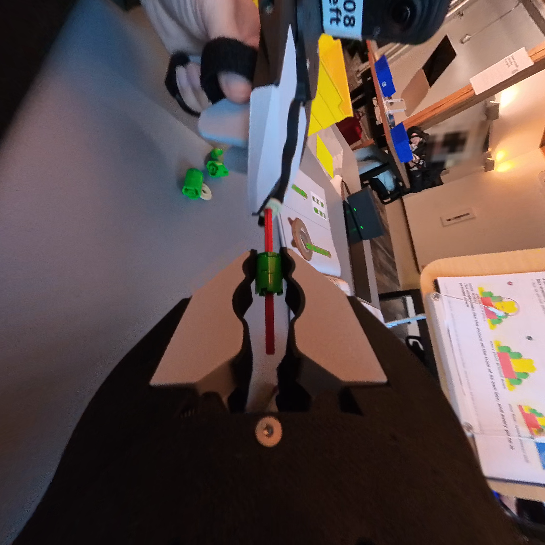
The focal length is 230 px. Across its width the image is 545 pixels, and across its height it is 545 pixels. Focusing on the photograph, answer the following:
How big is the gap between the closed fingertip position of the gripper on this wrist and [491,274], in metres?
0.441

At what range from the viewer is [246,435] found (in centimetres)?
5.0

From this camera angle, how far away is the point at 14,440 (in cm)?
10.8

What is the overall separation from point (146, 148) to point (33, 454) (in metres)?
0.211

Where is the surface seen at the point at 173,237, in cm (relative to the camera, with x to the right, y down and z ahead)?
(-8.4, -3.0, 19.5)

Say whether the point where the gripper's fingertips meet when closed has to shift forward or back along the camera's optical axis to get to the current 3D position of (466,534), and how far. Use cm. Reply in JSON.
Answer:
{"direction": "back", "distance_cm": 11.6}

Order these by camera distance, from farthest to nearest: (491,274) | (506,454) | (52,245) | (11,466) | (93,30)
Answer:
1. (491,274)
2. (506,454)
3. (93,30)
4. (52,245)
5. (11,466)

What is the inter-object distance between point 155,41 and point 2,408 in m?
0.317

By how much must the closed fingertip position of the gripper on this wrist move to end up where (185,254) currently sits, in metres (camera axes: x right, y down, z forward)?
(-0.074, -0.003, 0.047)

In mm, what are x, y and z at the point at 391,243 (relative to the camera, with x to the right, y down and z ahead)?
(2444, -601, 4681)

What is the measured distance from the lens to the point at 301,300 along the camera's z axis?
94mm

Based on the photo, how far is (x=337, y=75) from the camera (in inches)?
16.88

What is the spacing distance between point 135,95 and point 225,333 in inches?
9.21

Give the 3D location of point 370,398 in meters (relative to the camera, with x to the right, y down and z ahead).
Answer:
(0.026, 0.033, 0.060)

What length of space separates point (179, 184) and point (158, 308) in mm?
116

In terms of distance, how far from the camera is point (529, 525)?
23.7 cm

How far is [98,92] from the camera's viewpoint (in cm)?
17.4

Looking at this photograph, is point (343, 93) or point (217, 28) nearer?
point (217, 28)

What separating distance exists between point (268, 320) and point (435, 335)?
15.18 inches

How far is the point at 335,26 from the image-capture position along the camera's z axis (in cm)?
16.9

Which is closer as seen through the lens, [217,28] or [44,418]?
[44,418]

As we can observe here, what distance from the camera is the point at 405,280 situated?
4.822 m

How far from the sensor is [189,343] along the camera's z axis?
7.5 cm

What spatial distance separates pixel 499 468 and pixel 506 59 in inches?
153.72

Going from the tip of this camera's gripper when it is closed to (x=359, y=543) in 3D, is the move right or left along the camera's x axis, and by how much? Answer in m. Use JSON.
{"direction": "right", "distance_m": 0.016}

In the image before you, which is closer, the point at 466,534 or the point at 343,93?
the point at 466,534

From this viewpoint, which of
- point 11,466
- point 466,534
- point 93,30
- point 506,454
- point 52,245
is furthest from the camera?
point 506,454
